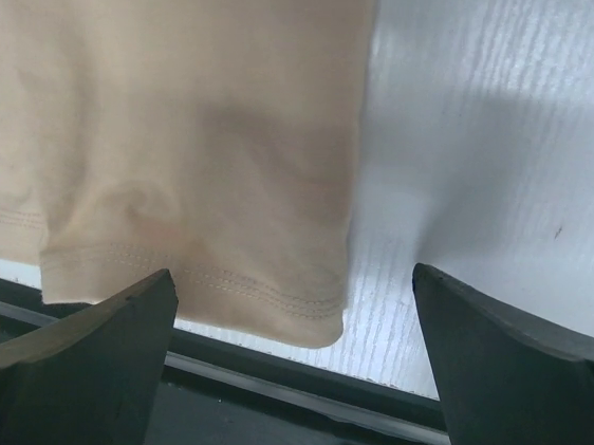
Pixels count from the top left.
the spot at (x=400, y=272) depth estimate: 6.5 inches
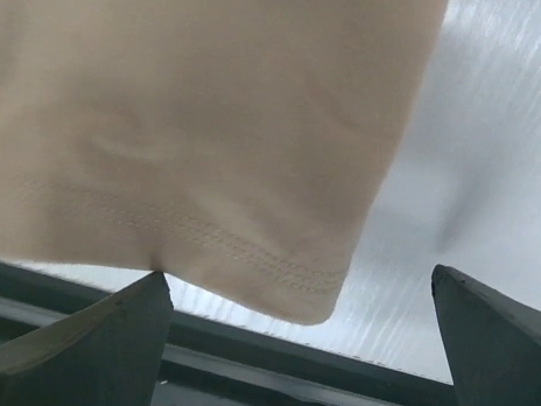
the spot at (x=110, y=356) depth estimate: 4.1 inches
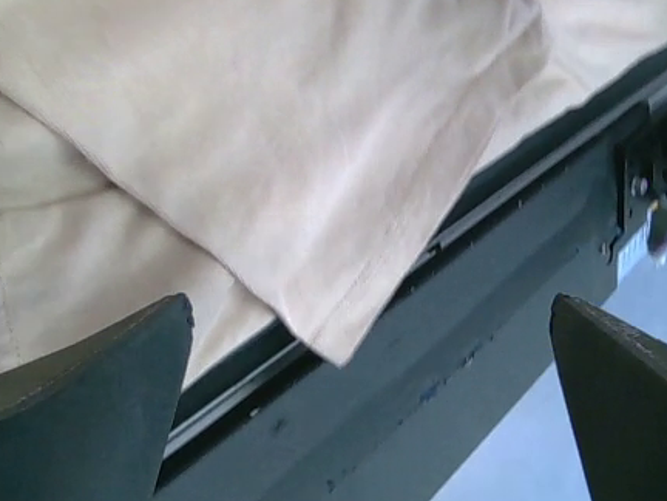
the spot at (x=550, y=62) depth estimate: 12.2 inches
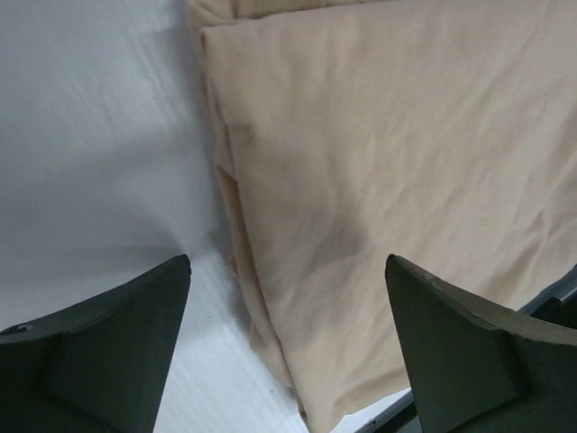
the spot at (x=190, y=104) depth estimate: 4.8 inches
